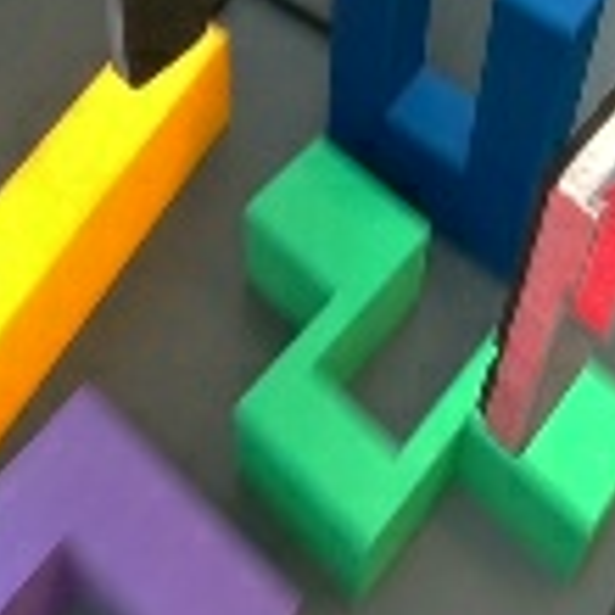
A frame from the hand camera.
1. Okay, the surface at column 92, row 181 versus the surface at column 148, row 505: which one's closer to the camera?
the surface at column 148, row 505
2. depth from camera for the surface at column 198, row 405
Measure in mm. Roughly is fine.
about 341 millimeters
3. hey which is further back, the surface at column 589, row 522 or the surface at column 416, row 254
the surface at column 416, row 254
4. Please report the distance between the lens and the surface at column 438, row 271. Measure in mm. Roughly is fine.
about 384 millimeters
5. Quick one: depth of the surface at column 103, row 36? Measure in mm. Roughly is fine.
about 416 millimeters
